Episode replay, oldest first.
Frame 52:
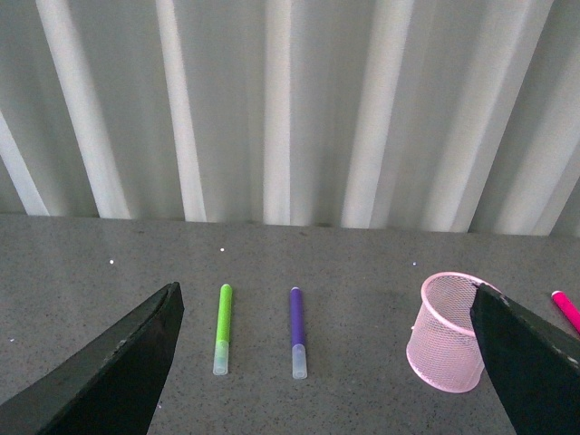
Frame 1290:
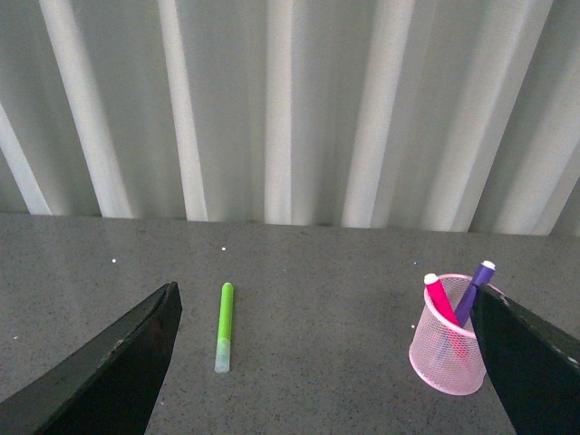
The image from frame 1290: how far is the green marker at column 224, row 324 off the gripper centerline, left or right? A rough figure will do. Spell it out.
Eighty-nine millimetres to the left
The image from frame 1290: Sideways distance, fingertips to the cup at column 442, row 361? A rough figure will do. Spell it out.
One hundred fifty millimetres to the right
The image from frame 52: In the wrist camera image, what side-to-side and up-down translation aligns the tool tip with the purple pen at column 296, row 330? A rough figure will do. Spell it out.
Zero millimetres to the left, two hundred sixty-three millimetres down
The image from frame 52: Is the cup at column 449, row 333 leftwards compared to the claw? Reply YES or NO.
NO
